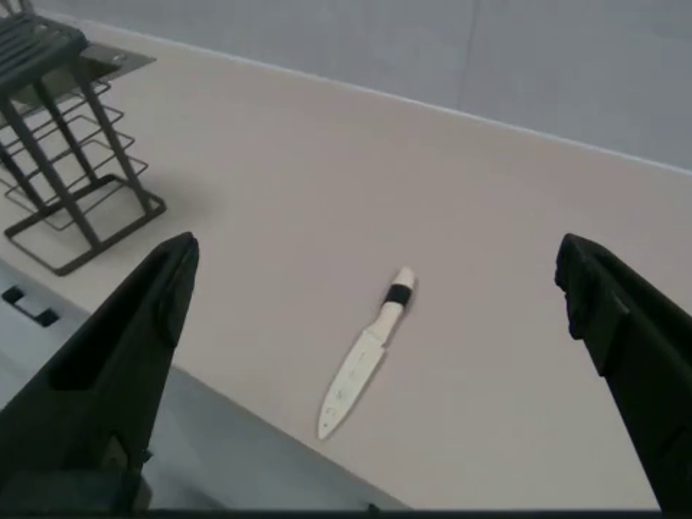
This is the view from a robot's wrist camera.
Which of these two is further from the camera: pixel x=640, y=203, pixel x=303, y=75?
pixel x=303, y=75
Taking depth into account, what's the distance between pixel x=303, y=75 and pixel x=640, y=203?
approx. 20.8 inches
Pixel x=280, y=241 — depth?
approx. 20.8 inches
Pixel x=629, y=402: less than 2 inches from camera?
no
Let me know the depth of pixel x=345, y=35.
approx. 31.4 inches
